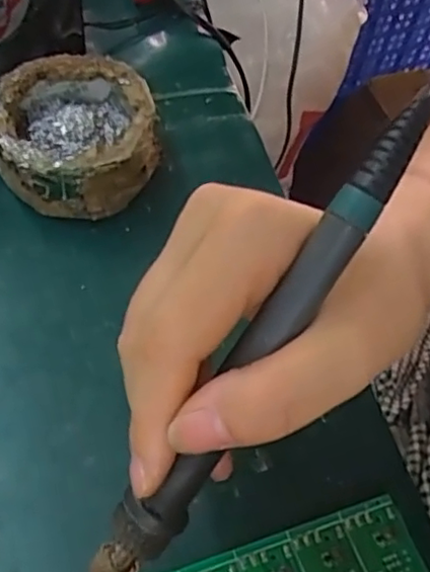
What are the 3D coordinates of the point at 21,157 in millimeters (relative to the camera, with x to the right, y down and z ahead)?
(-93, -62, 294)

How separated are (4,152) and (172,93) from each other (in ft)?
0.406

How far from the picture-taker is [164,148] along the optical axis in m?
0.346

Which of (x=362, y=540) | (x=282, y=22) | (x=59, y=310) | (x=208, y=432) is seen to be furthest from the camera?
(x=282, y=22)

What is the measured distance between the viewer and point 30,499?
24.5cm

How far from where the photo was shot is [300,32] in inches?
28.81

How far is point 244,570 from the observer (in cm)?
23.1

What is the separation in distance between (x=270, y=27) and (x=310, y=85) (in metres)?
0.092

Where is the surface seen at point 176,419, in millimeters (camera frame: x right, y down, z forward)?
(-10, 34, 163)

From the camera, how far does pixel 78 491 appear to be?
0.250 m

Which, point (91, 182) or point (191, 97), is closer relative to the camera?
point (91, 182)

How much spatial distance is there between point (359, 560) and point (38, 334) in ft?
0.522

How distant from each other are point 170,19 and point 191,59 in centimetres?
3.3

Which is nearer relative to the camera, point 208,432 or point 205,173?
point 208,432

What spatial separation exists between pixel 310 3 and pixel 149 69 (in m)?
0.420

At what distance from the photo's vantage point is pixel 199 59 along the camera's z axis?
0.400 meters

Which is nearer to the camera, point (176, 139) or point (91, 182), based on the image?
point (91, 182)

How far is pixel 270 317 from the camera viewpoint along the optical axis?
171mm

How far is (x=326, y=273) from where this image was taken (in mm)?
168

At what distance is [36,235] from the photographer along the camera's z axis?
1.021ft

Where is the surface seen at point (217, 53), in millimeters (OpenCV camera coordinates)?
(1, -151, 405)

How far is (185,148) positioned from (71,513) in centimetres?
20.5

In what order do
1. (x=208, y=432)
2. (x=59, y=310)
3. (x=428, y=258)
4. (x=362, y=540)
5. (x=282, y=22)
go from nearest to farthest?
(x=208, y=432)
(x=428, y=258)
(x=362, y=540)
(x=59, y=310)
(x=282, y=22)
